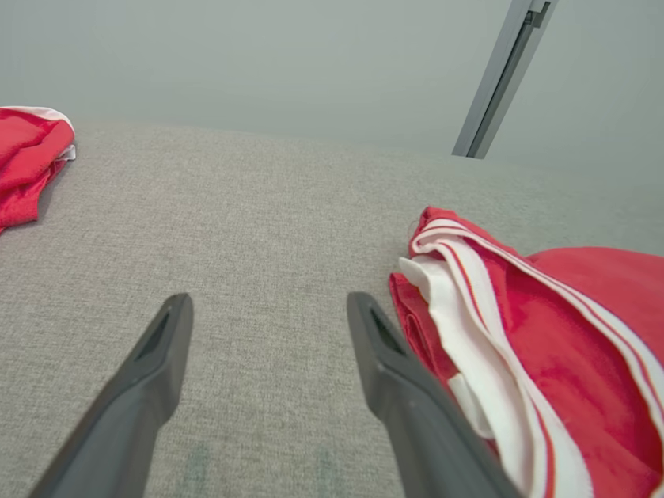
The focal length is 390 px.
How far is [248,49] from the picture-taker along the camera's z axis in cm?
61.1

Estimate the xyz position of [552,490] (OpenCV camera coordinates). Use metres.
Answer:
(0.073, 0.080, 0.129)

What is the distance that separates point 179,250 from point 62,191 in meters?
0.114

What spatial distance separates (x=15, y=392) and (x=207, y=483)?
0.295 feet

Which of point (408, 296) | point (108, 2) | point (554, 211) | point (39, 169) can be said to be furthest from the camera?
point (108, 2)

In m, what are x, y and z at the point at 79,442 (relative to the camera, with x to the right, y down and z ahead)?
(-0.041, 0.032, 0.056)

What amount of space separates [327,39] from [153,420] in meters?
0.652

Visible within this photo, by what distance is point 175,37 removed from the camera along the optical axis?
23.21 inches

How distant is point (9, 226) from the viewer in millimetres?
211

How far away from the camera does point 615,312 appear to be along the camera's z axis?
0.189 meters

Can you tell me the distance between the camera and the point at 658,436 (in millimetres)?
148

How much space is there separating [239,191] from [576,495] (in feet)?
0.821

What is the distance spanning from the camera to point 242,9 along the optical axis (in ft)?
1.899

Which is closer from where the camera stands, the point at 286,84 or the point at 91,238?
the point at 91,238

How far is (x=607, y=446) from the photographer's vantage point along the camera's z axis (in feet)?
0.479

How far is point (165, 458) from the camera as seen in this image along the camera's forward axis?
0.437ft

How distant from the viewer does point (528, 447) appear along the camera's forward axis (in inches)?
5.51

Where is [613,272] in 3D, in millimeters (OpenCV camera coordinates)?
(145, 13, 216)

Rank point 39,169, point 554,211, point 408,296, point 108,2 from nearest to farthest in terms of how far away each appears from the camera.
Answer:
1. point 408,296
2. point 39,169
3. point 554,211
4. point 108,2

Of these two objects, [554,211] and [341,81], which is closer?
[554,211]

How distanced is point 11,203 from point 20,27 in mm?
544

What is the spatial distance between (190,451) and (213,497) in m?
0.019

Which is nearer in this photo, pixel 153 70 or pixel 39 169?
pixel 39 169
